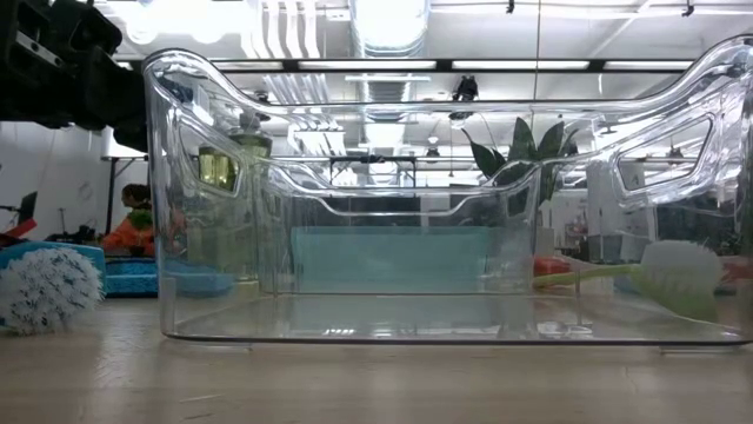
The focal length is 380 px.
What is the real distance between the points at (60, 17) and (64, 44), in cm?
2.6
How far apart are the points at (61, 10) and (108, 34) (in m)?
0.039
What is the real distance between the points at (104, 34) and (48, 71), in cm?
8.7
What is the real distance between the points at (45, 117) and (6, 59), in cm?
10.0
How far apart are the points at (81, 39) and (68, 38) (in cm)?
1.3
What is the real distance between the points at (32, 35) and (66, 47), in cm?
3.8
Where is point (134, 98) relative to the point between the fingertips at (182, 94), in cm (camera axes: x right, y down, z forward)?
-3.5, 0.8, -1.6
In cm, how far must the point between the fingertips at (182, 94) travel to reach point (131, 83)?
4.3
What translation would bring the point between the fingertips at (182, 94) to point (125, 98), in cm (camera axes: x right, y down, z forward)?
-4.3, 0.8, -1.8
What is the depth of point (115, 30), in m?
0.385
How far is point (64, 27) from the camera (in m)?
0.346
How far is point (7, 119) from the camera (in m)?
0.360
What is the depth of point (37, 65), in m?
0.304
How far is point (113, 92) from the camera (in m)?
0.346
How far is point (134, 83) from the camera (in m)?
0.347
